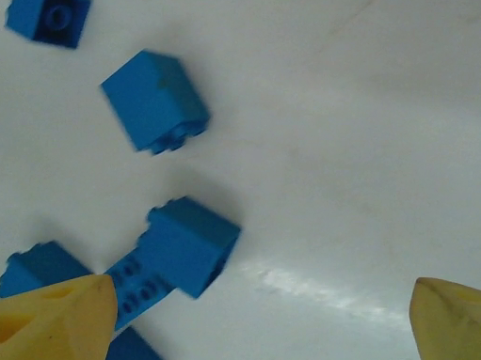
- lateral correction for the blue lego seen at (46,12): left
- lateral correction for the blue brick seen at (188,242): left
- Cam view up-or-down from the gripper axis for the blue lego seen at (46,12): up
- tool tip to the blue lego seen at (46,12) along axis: 135 millimetres
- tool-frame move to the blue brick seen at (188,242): left by 36 millimetres, down by 42 millimetres, forward by 72 millimetres
